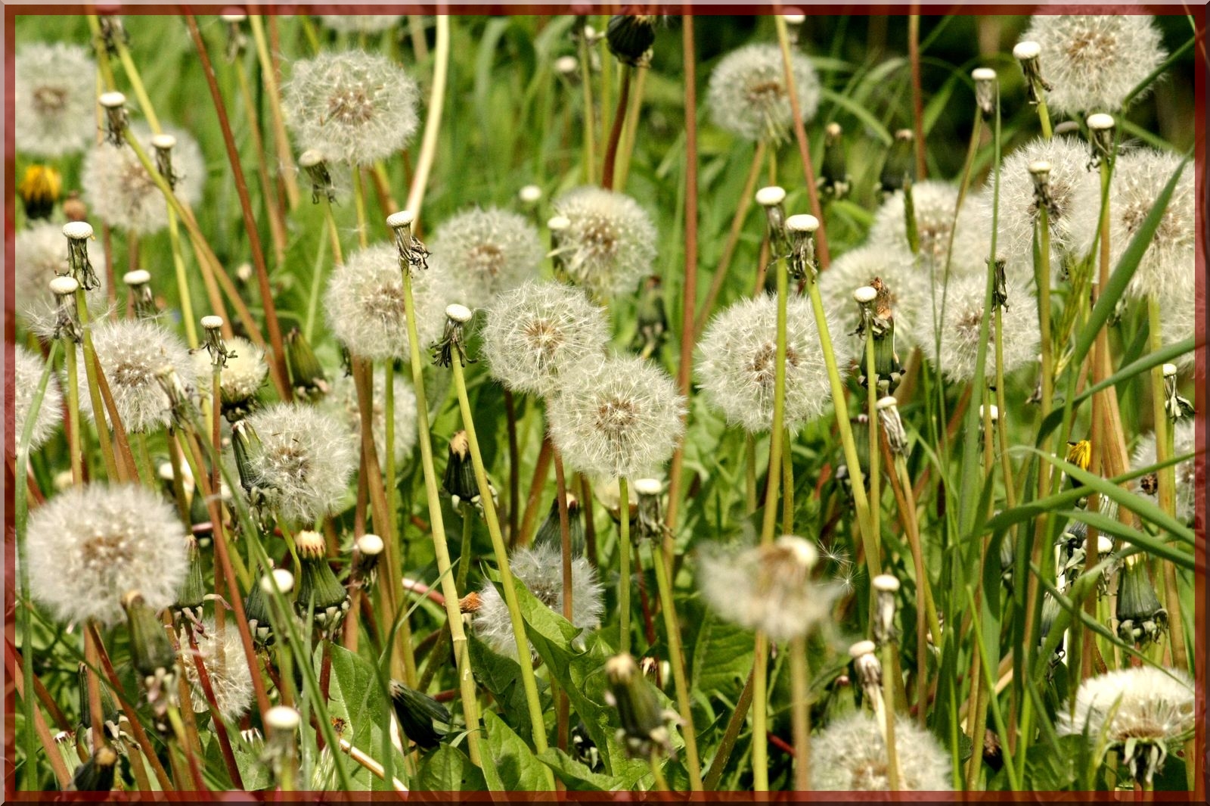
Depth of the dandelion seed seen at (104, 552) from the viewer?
around 50.0 cm
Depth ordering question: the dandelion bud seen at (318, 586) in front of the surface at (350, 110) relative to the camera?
yes
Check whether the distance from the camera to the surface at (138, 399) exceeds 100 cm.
no
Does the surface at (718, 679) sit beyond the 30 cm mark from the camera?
yes
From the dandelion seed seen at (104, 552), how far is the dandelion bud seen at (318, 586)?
around 8.4 cm
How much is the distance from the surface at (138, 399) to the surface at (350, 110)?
around 14.0 cm
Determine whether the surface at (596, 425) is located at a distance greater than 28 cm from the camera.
yes
